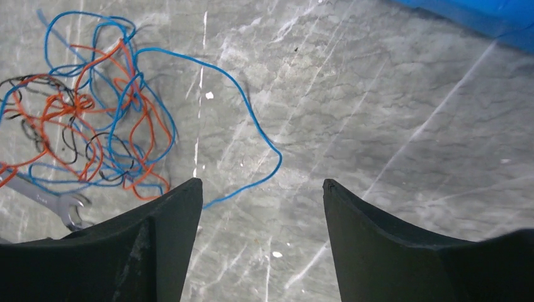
Is the wrench near (x=62, y=204) closer to the right or left edge of the photo?
left
Which side edge of the frame is the blue two-part bin near (x=501, y=18) closest to: left or right?
right
Which edge of the wrench near (x=62, y=204), right or left as the camera sees it, should a person grab to hold it at the end nearest the gripper?
right
